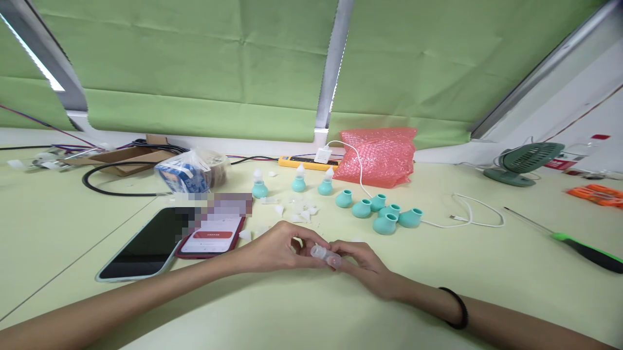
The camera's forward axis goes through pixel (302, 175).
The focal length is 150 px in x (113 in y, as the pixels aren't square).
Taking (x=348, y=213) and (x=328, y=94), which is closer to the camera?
(x=348, y=213)

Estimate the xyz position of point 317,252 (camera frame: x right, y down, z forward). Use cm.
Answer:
(1.9, 12.9, 19.6)

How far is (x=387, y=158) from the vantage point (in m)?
0.433

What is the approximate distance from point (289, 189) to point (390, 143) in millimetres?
335

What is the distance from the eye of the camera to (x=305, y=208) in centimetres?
33.3

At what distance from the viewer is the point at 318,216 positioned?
1.091 ft

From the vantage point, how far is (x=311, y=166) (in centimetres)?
49.3

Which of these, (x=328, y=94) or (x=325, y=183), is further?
(x=328, y=94)

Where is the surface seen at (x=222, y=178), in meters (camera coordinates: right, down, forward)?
(-0.202, 0.009, 0.390)

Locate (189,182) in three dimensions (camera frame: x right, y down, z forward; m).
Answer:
(-0.223, 0.017, 0.305)

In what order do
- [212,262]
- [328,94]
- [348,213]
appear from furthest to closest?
[328,94] > [348,213] > [212,262]

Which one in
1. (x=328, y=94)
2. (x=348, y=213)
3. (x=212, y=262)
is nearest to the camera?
(x=212, y=262)

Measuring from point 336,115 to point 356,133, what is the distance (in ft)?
0.344

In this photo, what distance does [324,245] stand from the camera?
0.202 meters

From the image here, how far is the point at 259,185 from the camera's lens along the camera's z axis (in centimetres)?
35.2

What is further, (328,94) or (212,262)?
(328,94)

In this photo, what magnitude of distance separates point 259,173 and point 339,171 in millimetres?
250

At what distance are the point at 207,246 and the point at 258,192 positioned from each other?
0.159m

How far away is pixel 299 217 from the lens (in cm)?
31.7

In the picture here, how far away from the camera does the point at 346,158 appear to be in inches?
18.76

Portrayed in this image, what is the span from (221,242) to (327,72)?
0.644m

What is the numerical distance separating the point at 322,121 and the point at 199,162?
0.462 metres

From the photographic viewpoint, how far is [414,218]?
31.1 cm
